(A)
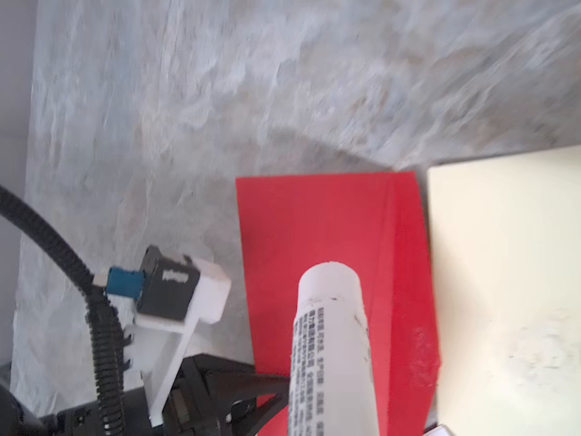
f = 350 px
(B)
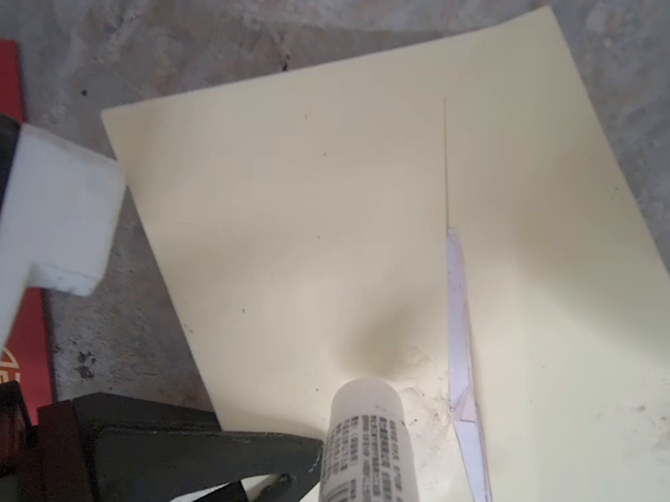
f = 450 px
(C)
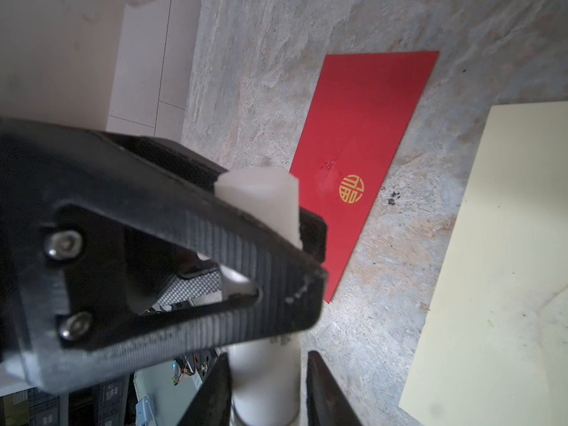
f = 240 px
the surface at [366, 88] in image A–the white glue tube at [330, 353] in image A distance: 213 millimeters
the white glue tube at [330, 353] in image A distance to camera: 99 millimeters
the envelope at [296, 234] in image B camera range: 149 millimeters
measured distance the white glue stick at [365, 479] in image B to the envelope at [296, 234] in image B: 78 millimeters
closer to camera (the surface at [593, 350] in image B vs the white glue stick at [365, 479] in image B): The white glue stick at [365, 479] in image B
